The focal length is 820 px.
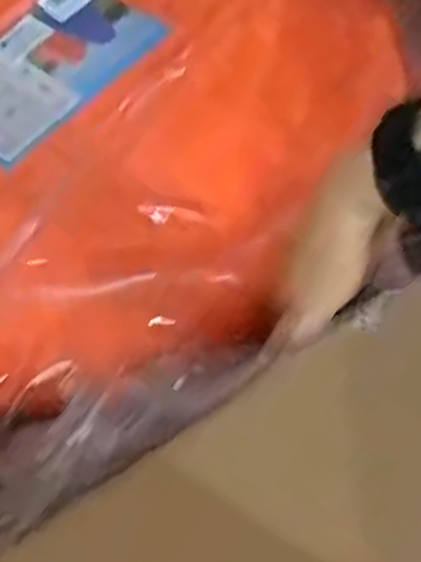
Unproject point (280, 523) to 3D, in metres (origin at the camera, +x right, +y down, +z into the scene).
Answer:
(0.056, 0.194, 0.651)

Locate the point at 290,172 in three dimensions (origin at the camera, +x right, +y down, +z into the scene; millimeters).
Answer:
(58, -79, 620)

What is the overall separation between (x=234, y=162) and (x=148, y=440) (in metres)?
0.23

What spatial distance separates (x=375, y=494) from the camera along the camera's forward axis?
64.0cm

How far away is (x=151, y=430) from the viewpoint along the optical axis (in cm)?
46.7

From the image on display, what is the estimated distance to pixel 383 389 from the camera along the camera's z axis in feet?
2.06

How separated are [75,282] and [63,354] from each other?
0.05 meters

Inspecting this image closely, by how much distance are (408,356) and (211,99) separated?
23.6 centimetres

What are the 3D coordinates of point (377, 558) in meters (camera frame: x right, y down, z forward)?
(0.129, 0.215, 0.636)

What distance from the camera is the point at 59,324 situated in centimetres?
53.1

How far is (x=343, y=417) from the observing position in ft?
2.10

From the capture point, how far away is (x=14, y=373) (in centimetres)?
51.7

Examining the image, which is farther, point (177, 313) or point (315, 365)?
point (315, 365)

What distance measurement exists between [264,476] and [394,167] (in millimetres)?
309

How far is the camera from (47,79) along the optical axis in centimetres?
64.0

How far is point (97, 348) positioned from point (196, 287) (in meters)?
0.07

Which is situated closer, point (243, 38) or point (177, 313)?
point (177, 313)

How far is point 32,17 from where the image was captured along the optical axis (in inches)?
26.58

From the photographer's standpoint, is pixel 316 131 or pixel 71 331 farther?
pixel 316 131

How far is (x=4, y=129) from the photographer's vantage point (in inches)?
24.54

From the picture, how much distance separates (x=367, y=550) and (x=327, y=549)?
0.03m
